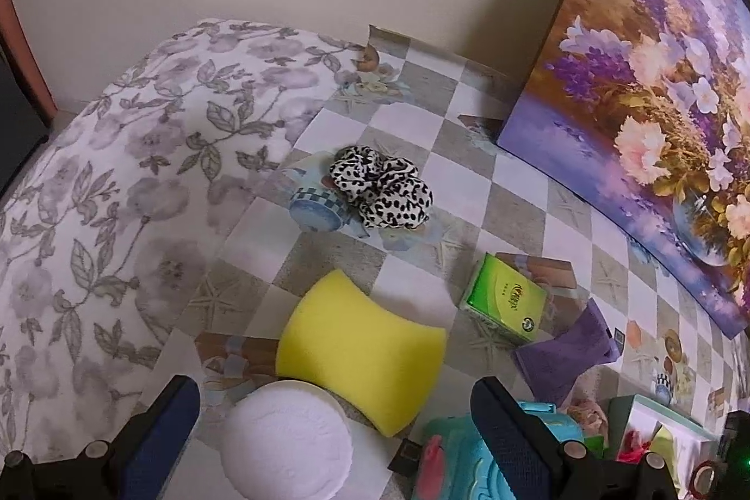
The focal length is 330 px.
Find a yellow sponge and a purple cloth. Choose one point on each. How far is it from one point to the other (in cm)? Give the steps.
Yellow sponge: pixel (361, 341), depth: about 20.0 cm
Purple cloth: pixel (566, 352), depth: about 20.9 cm
Gap across the image: about 16.4 cm
Depth gap = 20.9 - 20.0 = 0.9 cm
Straight-line distance = sqrt(gap across the image^2 + depth gap^2) = sqrt(16.4^2 + 0.9^2) = 16.4 cm
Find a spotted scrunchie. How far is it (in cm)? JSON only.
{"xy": [380, 185], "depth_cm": 24.1}
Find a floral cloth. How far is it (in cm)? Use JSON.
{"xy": [88, 210], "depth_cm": 25.5}
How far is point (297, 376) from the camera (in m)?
0.192
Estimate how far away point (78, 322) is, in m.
0.218
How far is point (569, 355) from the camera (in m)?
0.207
